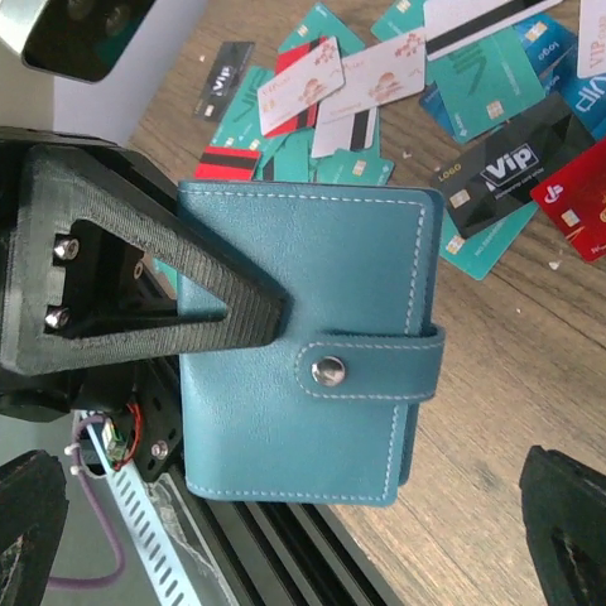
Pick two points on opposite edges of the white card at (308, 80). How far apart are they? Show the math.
Physical size ≈ 8.4 cm
Edge pixels: (260, 115), (340, 58)
Size in pixels = √((340 − 260)² + (115 − 58)²) = 98 px
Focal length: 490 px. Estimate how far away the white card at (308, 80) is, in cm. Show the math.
Distance = focal length × physical size ÷ size in pixels = 490 × 8.4 ÷ 98 = 42.0 cm
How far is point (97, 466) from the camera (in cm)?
48.0
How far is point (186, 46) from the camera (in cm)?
55.4
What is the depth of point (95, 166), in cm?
13.6
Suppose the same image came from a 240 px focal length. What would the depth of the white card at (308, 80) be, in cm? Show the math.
Distance = focal length × physical size ÷ size in pixels = 240 × 8.4 ÷ 98 = 20.6 cm
